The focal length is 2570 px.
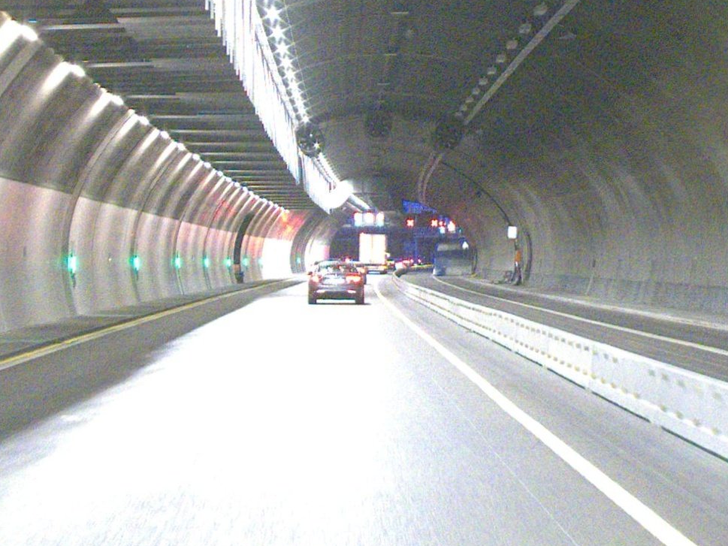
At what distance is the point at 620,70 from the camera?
69982mm

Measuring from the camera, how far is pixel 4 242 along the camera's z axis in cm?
4841

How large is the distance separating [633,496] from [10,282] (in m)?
33.6

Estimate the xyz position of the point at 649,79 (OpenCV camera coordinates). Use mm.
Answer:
(7555, -5074, 68186)

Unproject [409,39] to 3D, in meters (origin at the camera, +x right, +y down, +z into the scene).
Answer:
(1.39, -7.00, 77.76)

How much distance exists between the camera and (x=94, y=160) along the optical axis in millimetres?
59505

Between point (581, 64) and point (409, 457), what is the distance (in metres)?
56.3

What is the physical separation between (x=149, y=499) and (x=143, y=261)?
6281 centimetres

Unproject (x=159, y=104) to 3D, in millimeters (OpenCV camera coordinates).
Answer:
(-4927, -4059, 62166)

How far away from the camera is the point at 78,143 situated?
2172 inches

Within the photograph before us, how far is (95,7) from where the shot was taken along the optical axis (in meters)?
37.9

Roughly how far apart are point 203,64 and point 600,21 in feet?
52.4

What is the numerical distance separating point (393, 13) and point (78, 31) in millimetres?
28843

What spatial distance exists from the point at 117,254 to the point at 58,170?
54.8 ft

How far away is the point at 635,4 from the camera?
188 feet

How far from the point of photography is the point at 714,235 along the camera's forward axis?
245 ft

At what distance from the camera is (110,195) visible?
217ft

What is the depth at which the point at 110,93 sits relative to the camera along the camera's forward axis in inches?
2133
